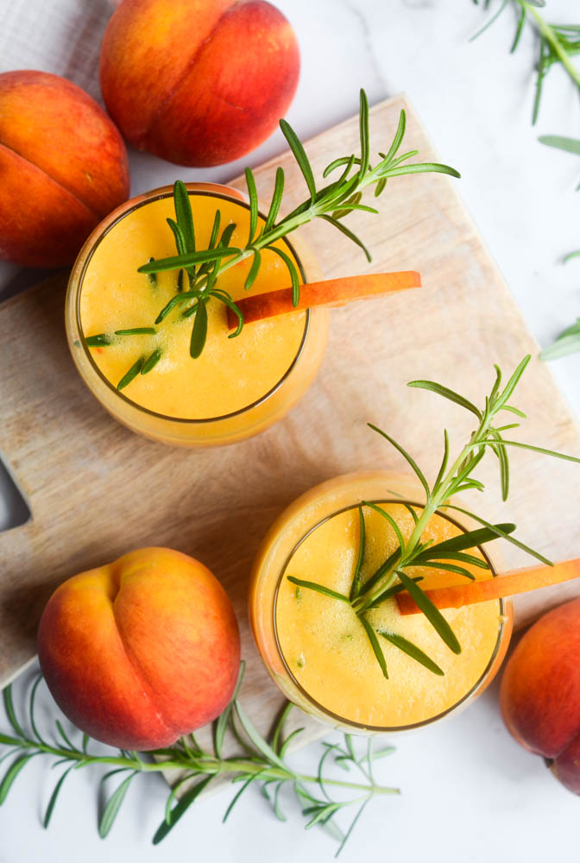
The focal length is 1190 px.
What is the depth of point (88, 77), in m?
0.47
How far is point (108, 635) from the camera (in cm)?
40.6
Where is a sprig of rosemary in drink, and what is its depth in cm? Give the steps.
Pixel: (273, 227)
Edges: (89, 343), (405, 129)
Apparent span = sqrt((405 - 89)^2 + (343 - 129)^2) = 382 px
Actual span: about 12.0 cm
Depth = focal length * actual span / apparent span = 1190 * 12.0 / 382 = 37.4 cm
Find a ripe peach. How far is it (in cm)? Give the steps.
Pixel: (140, 648)
Edges: (50, 689), (231, 608)
Apparent span = sqrt((231 - 50)^2 + (689 - 608)^2) = 198 px
Actual span: about 6.8 cm
Depth = focal length * actual span / apparent span = 1190 * 6.8 / 198 = 40.9 cm
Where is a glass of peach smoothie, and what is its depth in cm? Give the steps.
Pixel: (223, 362)
Edges: (89, 237), (283, 413)
Apparent span = sqrt((283 - 89)^2 + (413 - 237)^2) = 262 px
Actual span: about 8.7 cm
Depth = focal length * actual span / apparent span = 1190 * 8.7 / 262 = 39.5 cm
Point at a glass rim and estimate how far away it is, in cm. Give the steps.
Pixel: (79, 283)
Edges: (114, 211), (245, 411)
Apparent span = sqrt((245 - 114)^2 + (411 - 211)^2) = 239 px
Actual span: about 7.9 cm
Depth = focal length * actual span / apparent span = 1190 * 7.9 / 239 = 39.3 cm
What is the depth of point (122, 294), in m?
0.39
